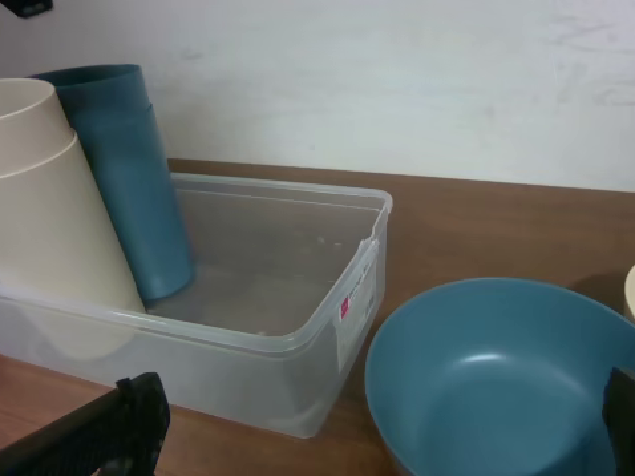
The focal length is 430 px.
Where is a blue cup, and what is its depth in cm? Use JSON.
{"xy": [102, 100], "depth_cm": 30.8}
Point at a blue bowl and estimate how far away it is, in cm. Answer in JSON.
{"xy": [494, 354], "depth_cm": 31.1}
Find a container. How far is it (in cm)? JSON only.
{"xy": [250, 341], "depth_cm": 22.5}
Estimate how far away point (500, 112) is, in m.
0.56
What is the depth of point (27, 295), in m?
0.27
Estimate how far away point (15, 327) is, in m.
0.31
